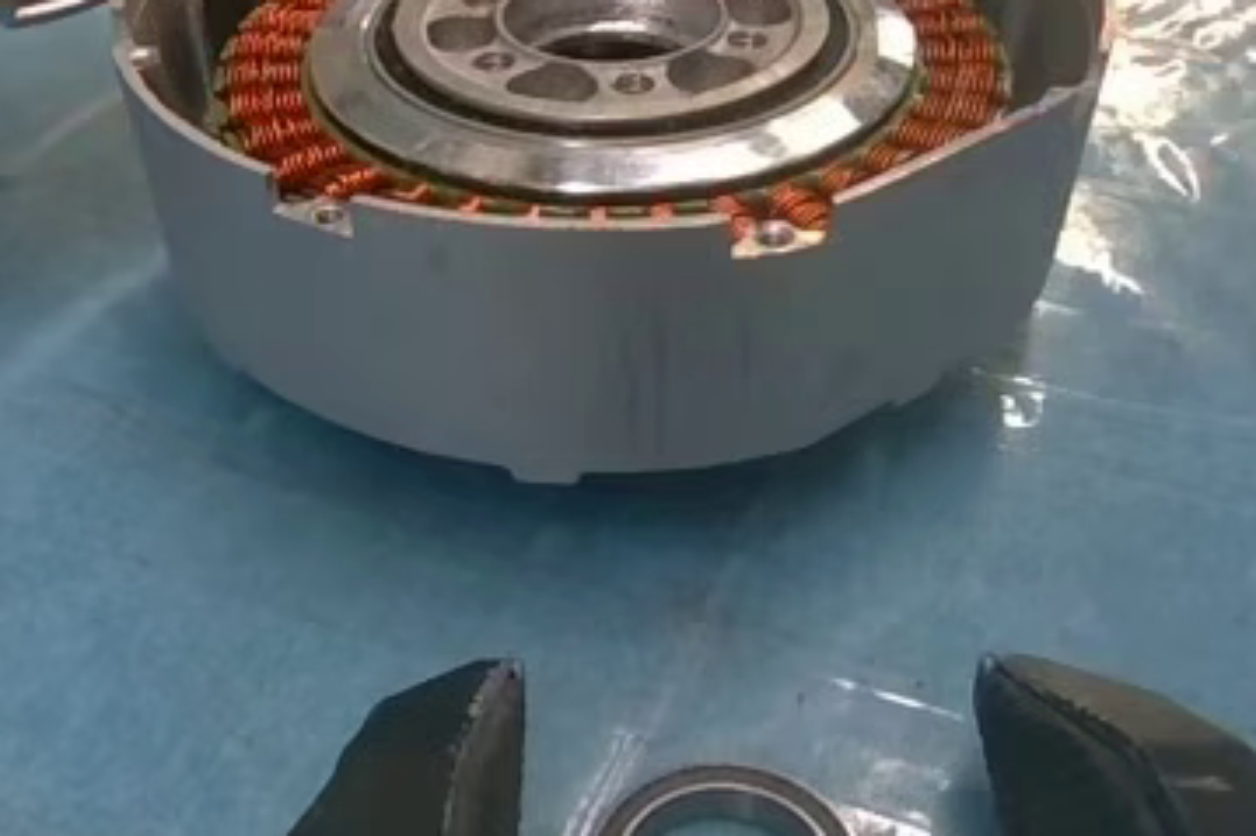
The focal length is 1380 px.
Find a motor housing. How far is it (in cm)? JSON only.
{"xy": [617, 183], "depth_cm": 11.6}
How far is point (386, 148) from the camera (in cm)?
12.2
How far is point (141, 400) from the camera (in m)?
0.142
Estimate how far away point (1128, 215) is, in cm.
16.6
